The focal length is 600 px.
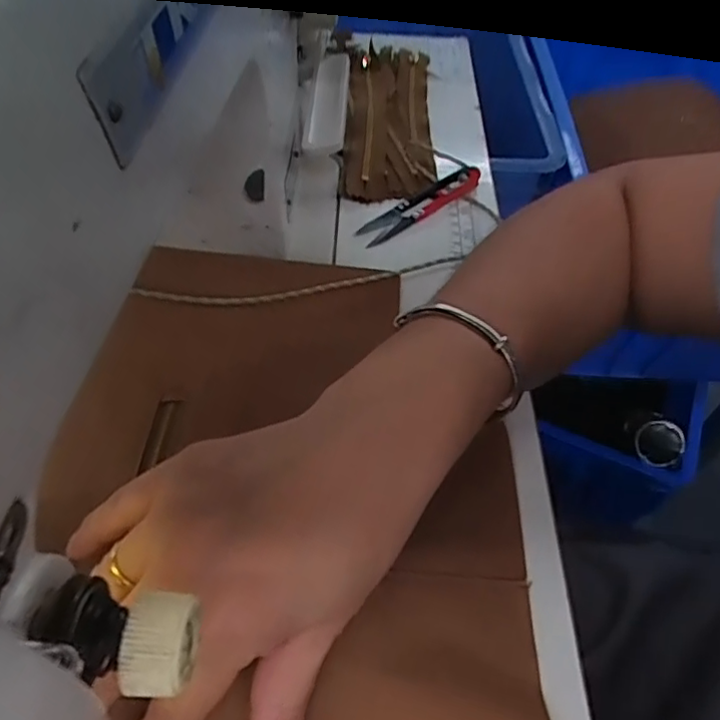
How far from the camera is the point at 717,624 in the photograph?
383 mm

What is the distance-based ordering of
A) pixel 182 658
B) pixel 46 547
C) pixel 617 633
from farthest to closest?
pixel 617 633 > pixel 46 547 > pixel 182 658

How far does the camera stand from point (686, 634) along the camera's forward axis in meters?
0.384

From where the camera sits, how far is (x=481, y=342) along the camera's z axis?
24.4cm

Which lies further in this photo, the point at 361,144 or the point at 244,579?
the point at 361,144

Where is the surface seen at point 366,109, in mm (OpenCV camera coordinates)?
(5, -200, 481)

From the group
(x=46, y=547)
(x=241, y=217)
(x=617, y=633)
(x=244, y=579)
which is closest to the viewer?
(x=244, y=579)

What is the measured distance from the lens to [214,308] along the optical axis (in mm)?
334

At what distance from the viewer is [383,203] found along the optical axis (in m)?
0.416

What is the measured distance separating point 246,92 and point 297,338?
0.415 ft

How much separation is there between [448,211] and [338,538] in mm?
276

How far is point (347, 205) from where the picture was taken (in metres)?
0.416

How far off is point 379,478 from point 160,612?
0.096 m

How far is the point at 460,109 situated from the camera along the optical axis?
54.5 cm

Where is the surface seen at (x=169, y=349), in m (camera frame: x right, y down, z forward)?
(-0.100, -0.006, 0.317)

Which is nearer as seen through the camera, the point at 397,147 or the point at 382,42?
the point at 397,147

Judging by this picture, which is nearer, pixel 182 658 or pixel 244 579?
pixel 182 658

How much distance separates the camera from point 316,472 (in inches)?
8.12

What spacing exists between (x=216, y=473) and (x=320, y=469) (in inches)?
1.41

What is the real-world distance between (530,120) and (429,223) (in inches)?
8.07

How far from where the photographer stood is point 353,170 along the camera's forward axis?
43.0 cm

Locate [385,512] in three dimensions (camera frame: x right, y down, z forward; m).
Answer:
(0.009, 0.052, 0.205)

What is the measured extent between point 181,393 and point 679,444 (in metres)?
0.685
